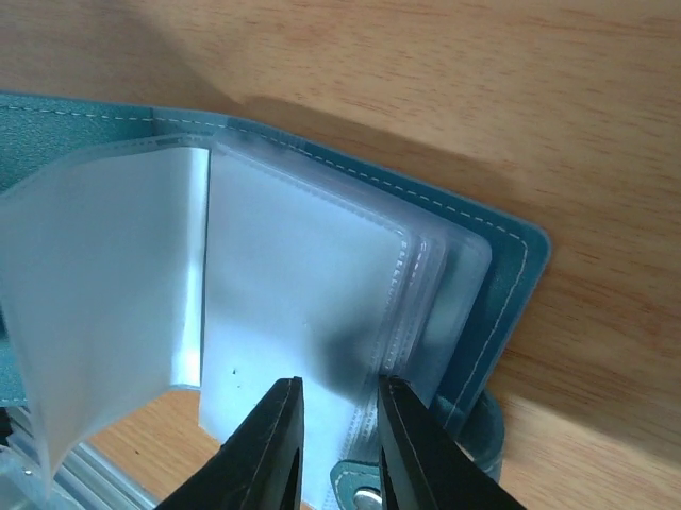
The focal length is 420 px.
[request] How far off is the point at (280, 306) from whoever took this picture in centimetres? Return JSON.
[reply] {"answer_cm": 9.8}
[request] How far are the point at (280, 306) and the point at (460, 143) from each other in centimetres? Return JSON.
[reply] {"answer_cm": 5.3}
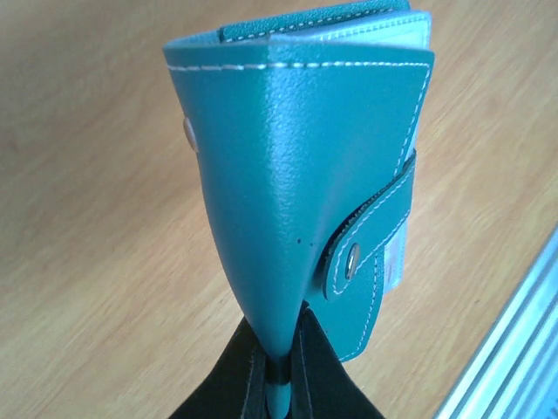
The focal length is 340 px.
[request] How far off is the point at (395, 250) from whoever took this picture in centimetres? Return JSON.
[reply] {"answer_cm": 11.5}
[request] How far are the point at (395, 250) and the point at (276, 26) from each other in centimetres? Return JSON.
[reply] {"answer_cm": 8.1}
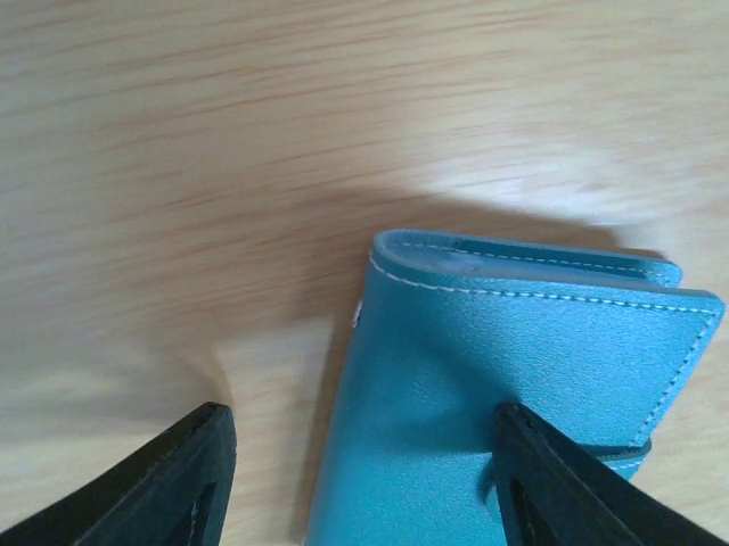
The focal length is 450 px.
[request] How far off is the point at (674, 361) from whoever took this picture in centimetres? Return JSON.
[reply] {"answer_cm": 8.8}
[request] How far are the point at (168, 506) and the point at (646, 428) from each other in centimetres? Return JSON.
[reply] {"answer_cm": 9.4}
